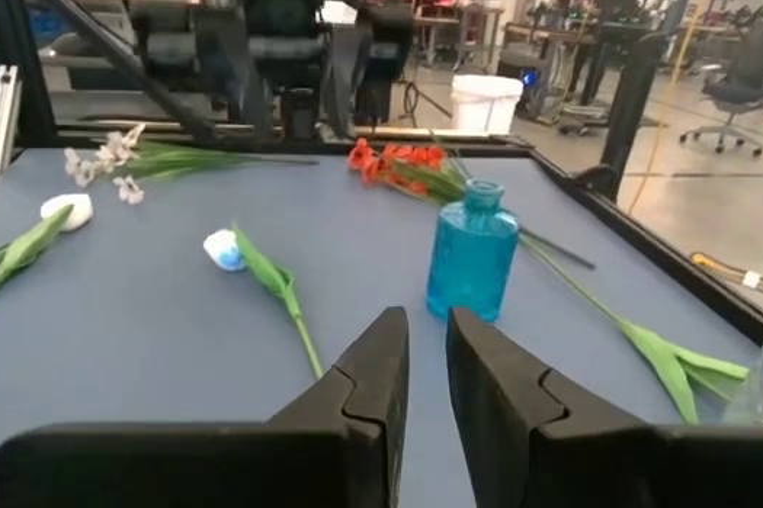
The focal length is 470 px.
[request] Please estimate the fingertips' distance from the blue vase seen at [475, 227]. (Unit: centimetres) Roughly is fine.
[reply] 25 centimetres
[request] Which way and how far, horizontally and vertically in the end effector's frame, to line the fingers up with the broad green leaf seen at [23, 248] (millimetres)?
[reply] left: 312 millimetres / down: 81 millimetres
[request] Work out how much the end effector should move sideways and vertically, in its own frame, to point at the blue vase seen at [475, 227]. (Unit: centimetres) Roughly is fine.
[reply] right: 6 centimetres / down: 5 centimetres
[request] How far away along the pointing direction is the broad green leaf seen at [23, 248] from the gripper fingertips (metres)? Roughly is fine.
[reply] 0.27 metres
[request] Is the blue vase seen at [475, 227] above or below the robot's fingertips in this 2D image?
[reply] above
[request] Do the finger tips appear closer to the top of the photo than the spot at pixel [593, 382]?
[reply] yes
